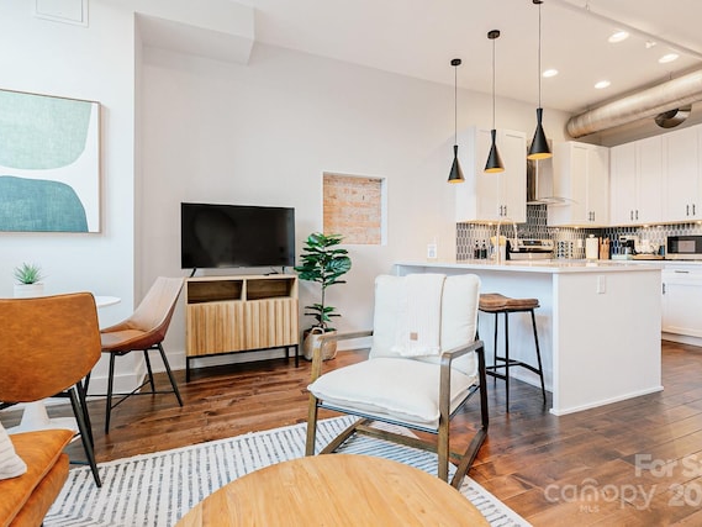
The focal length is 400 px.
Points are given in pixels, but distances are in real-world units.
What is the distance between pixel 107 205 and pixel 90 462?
2.02 metres

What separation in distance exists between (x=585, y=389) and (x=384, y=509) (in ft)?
7.59

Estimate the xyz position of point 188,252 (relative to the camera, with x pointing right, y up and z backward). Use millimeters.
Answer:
(-1490, 104, -3737)

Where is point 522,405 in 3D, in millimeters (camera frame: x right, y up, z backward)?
(1230, -1014, -2810)

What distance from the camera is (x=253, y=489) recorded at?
115 cm

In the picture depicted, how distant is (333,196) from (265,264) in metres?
1.23

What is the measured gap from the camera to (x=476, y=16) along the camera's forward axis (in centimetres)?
364

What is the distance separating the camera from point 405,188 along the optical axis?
4.97 m

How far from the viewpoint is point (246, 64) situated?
13.7 ft

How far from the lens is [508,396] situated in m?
2.94

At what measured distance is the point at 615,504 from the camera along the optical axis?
1690 mm

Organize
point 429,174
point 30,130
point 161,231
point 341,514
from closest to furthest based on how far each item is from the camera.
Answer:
point 341,514 → point 30,130 → point 161,231 → point 429,174

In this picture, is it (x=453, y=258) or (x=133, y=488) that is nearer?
(x=133, y=488)

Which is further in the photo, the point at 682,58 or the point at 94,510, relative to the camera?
the point at 682,58

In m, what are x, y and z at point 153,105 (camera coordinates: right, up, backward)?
(-1.84, 1.48, -3.83)

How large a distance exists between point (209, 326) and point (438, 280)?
7.47 ft

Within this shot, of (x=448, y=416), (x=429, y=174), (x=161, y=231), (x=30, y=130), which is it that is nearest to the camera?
(x=448, y=416)

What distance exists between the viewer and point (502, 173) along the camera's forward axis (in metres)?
5.13

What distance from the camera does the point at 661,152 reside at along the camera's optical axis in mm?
5214

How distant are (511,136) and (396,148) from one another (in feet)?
5.24

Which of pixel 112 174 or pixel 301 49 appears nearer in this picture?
pixel 112 174

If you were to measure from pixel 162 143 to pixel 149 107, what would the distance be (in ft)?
1.10

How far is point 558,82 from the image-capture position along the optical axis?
4.99 meters
